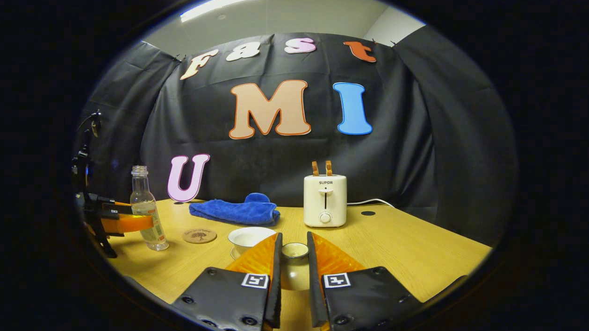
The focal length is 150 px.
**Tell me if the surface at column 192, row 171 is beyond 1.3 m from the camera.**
No

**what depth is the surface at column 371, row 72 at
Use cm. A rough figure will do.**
63 cm

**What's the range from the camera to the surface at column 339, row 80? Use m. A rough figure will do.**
0.65 m

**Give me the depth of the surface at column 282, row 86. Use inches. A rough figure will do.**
26 in

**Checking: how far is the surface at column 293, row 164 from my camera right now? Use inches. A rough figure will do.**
27 in

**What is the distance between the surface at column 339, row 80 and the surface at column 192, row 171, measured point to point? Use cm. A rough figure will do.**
95 cm

